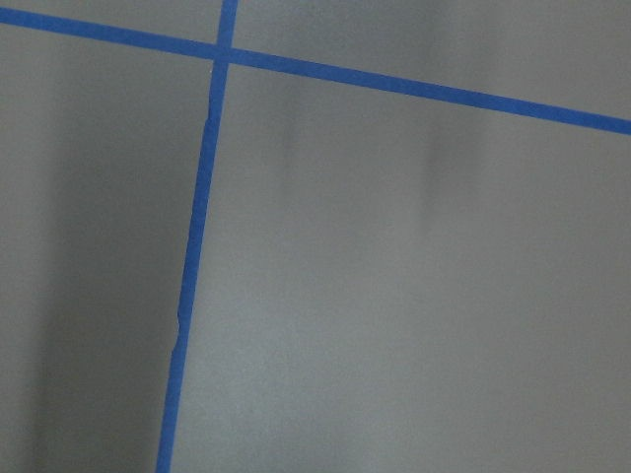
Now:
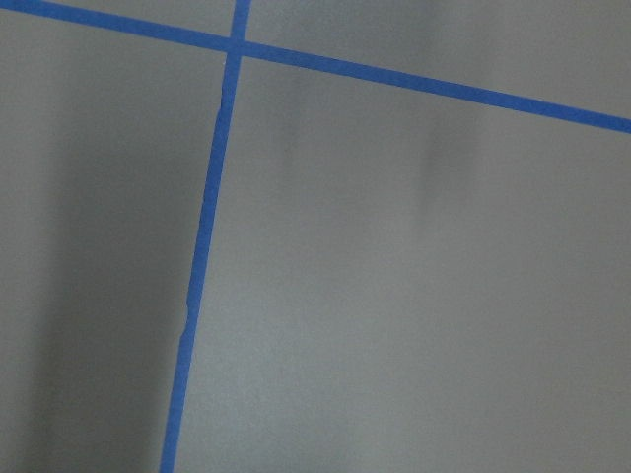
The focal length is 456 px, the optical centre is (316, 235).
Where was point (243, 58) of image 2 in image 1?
[230, 66]
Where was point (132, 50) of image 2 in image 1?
[116, 60]
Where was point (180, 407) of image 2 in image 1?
[173, 422]
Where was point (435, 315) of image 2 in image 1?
[432, 325]
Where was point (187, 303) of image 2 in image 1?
[178, 316]
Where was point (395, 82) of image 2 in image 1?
[388, 87]
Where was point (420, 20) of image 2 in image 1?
[412, 22]
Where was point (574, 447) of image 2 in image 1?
[576, 457]
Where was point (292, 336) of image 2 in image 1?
[285, 349]
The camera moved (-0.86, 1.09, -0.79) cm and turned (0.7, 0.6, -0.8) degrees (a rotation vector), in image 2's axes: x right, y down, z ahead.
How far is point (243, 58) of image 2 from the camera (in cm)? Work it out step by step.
In image 1: (230, 66)
Lens distortion: small
Without the rotation = (230, 66) rotated by (-0.7, -0.6, 0.8) degrees = (228, 71)
Parallax in x = 228 − 243 = -15 px
Pixels from centre = 228 − 316 = -88 px
Depth = (focal length × move right − pixels from centre × move ahead) ÷ parallax = (456 × (-0.86) − (-88) × (-0.79)) ÷ (-15) = (-392.16 − 69.52) ÷ (-15) = -461.68 ÷ (-15) = 30.8 cm
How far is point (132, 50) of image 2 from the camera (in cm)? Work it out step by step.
In image 1: (116, 60)
Lens distortion: small
Without the rotation = (116, 60) rotated by (-0.7, -0.6, 0.8) degrees = (114, 63)
Parallax in x = 114 − 132 = -18 px
Pixels from centre = 114 − 316 = -202 px
Depth = (focal length × move right − pixels from centre × move ahead) ÷ parallax = (456 × (-0.86) − (-202) × (-0.79)) ÷ (-18) = (-392.16 − 159.58) ÷ (-18) = -551.74 ÷ (-18) = 30.7 cm
